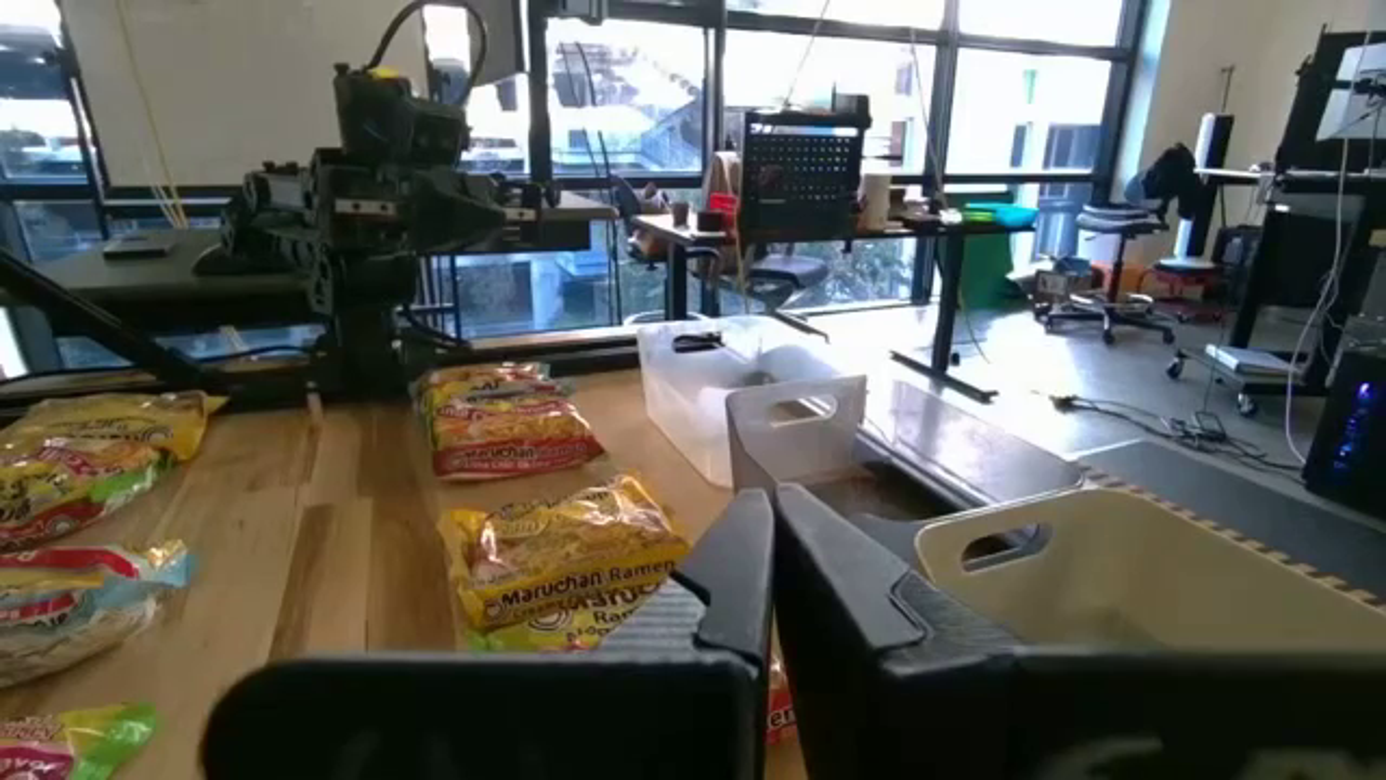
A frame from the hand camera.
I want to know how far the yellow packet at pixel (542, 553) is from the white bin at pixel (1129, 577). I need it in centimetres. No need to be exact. 30 centimetres
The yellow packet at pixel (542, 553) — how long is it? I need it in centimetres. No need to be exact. 12 centimetres
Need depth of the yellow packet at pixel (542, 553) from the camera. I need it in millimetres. 385 millimetres
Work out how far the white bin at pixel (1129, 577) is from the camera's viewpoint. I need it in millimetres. 352 millimetres
